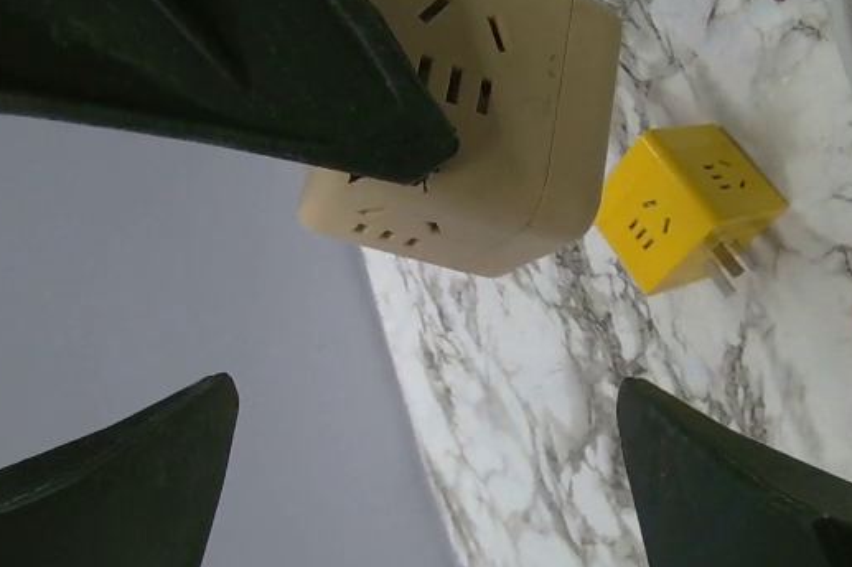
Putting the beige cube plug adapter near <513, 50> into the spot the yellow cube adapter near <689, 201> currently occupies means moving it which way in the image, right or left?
right
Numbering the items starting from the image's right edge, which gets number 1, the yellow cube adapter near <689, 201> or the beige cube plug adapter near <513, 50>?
the yellow cube adapter
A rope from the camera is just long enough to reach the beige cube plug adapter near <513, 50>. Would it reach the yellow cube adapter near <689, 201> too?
no
